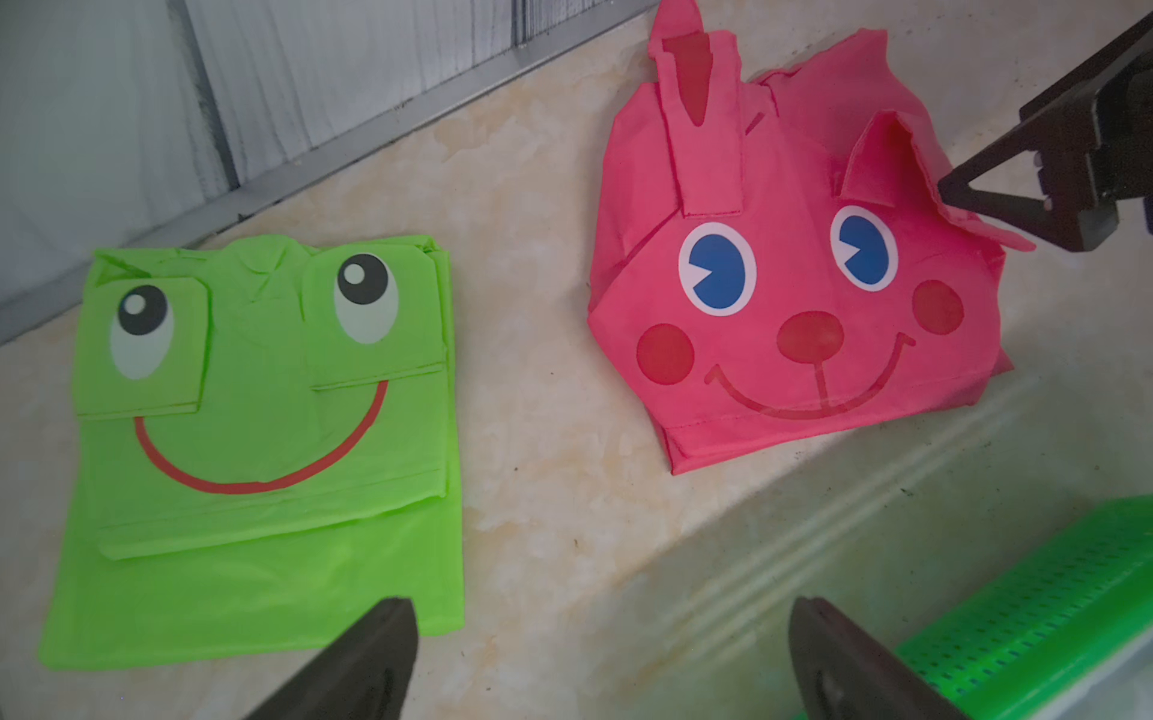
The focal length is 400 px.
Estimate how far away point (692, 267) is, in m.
0.248
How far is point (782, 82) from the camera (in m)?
0.274
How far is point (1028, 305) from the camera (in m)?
0.268
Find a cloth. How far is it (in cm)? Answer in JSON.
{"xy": [794, 311], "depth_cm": 24.8}
